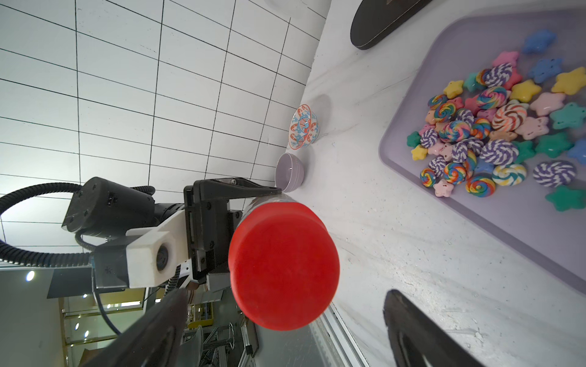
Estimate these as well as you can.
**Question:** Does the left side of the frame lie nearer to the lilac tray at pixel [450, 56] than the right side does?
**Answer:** no

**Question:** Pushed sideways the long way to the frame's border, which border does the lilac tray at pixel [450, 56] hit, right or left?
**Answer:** left

